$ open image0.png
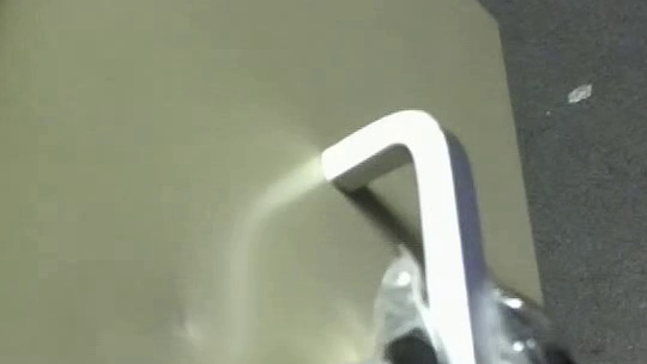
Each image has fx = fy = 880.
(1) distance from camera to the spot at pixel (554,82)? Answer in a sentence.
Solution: From where the picture was taken, the spot at pixel (554,82) is about 183.8 centimetres away.
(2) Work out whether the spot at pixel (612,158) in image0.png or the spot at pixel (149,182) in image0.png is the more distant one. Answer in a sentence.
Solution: Of the spot at pixel (612,158) in image0.png and the spot at pixel (149,182) in image0.png, the more remote from the camera is the spot at pixel (612,158) in image0.png.
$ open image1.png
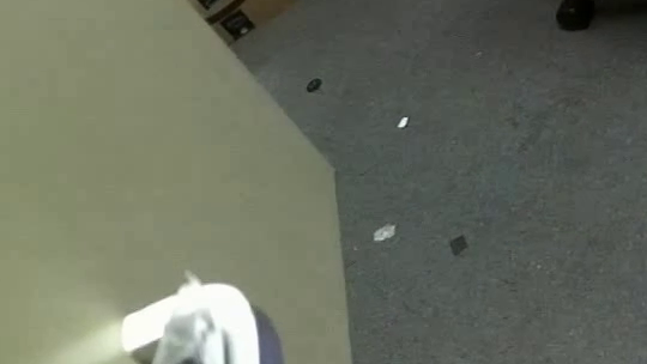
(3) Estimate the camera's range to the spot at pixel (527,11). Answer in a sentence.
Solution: The spot at pixel (527,11) has a depth from the camera of 207.1 centimetres.
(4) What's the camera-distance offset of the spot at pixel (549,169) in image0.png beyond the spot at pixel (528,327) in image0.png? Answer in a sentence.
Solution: The distance from the camera to the spot at pixel (549,169) in image0.png exceeds that to the spot at pixel (528,327) in image0.png by 157.6 centimetres.
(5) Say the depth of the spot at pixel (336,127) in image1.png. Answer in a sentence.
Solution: The spot at pixel (336,127) in image1.png lies at roughly 217.3 centimetres from the camera.
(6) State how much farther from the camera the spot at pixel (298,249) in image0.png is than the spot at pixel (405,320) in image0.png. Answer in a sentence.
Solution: The front-to-back separation from the spot at pixel (405,320) in image0.png back to the spot at pixel (298,249) in image0.png is 3.3 centimetres.
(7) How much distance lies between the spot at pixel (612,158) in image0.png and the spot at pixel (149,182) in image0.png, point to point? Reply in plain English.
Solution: Straight-line distance, the spot at pixel (612,158) in image0.png to the spot at pixel (149,182) in image0.png: 156.7 centimetres.
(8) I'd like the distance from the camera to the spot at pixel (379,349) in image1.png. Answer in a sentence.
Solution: Relative to the camera, the spot at pixel (379,349) in image1.png sits at a depth of 166.5 centimetres.
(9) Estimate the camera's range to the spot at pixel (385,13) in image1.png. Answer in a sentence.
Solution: The spot at pixel (385,13) in image1.png has a depth from the camera of 238.5 centimetres.
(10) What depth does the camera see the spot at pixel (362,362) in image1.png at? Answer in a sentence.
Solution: Along the camera's viewing axis, the spot at pixel (362,362) in image1.png is 167.2 centimetres out.
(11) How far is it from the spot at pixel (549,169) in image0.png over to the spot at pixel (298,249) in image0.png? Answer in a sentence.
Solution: The estimated distance from the spot at pixel (298,249) in image0.png to the spot at pixel (549,169) in image0.png is 159.7 centimetres.
